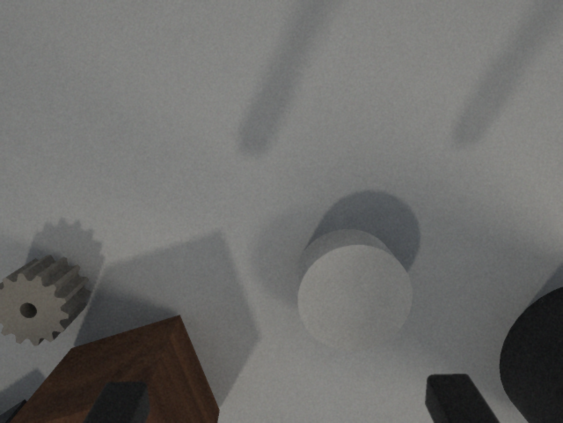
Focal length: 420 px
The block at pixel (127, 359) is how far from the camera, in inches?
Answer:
5.7 inches from the camera.
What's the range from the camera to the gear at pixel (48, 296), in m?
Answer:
0.146 metres, roughly.
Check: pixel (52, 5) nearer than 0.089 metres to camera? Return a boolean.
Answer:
false
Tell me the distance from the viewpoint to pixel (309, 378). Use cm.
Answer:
Depth: 17.7 centimetres.
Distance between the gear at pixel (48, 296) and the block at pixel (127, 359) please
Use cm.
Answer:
It's about 3.5 centimetres.
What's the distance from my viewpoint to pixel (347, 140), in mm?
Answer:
The depth is 154 millimetres.
